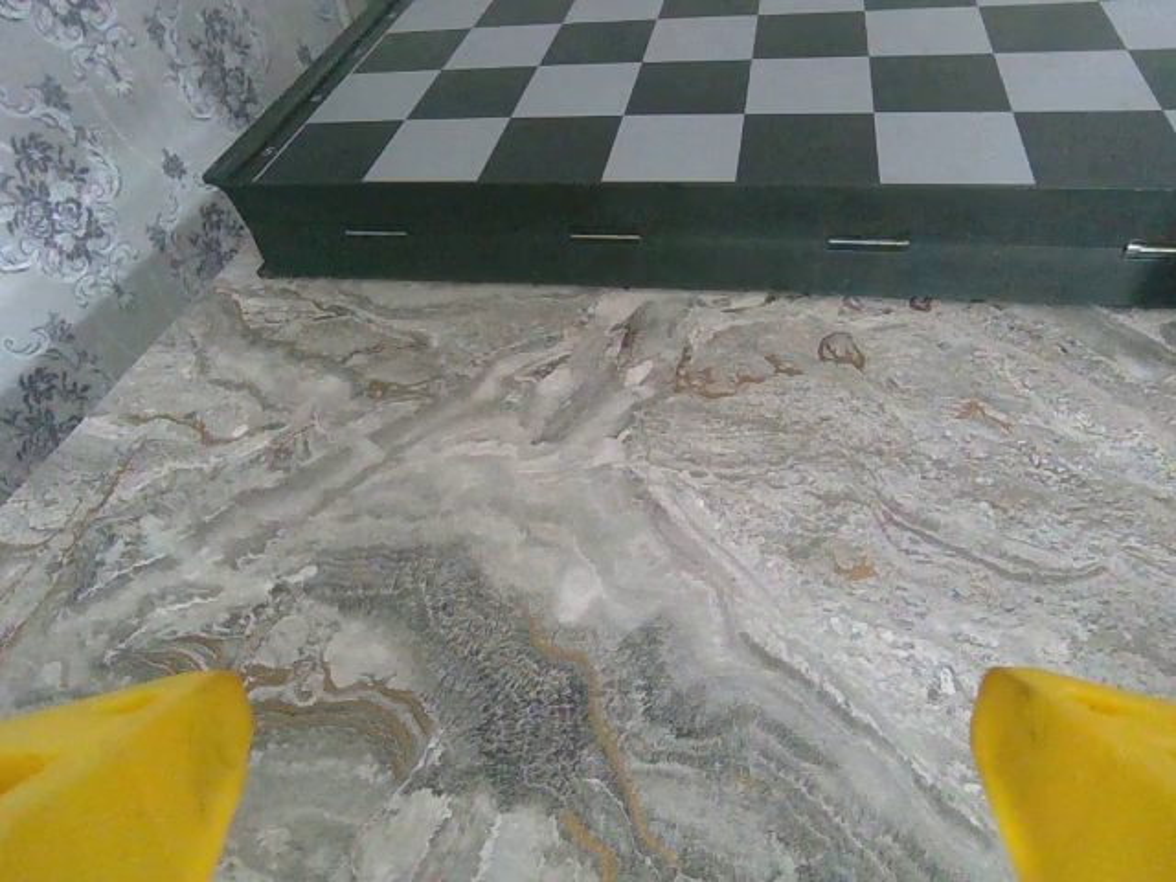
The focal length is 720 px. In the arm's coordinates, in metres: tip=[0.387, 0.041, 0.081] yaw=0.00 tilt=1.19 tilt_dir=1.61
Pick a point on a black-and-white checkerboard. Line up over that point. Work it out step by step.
Black-and-white checkerboard: pixel (822, 92)
Where the gripper would land: (635, 839)
Error right in the picture ≈ 0.071 m
Error up in the picture ≈ 0.207 m
Picture right, in the arm's axes = (cos(yaw), sin(yaw)) = (cos(0.00), sin(0.00)) = (1.000, 0.000)
Picture up, in the arm's axes = (-sin(yaw), cos(yaw)) = (0.000, 1.000)
Move = error right × picture right + error up × picture up = 0.071 × (1.000, 0.000) + 0.207 × (0.000, 1.000) = (0.071, 0.207) m
New position = tip + move = (0.387, 0.041) + (0.071, 0.207) = (0.458, 0.248) m
Length of the move = √(0.071² + 0.207²) = 0.219 m
Lined up before the move (within 0.02 m)? 0.219 ≥ 0.02, so no
